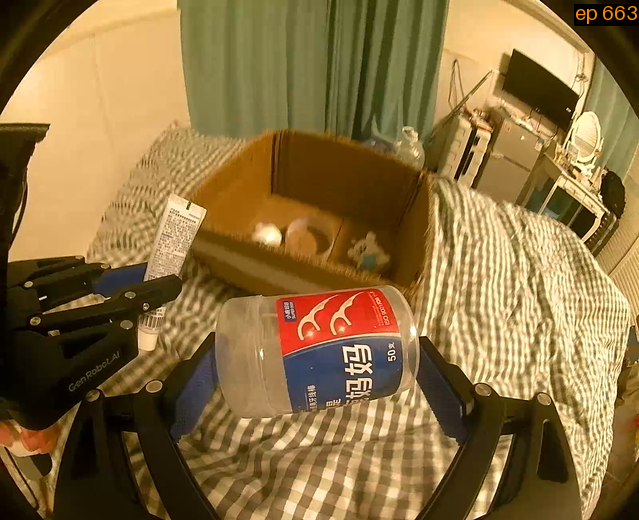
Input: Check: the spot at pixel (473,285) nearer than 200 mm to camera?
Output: Nope
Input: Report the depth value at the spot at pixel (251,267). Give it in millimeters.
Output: 271 mm
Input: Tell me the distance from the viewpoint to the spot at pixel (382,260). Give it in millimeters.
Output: 399 mm
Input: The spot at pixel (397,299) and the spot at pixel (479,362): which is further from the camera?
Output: The spot at pixel (479,362)
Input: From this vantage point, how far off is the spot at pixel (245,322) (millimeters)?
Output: 94 mm
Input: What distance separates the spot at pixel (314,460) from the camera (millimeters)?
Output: 208 mm
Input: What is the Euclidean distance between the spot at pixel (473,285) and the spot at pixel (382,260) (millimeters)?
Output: 187 mm
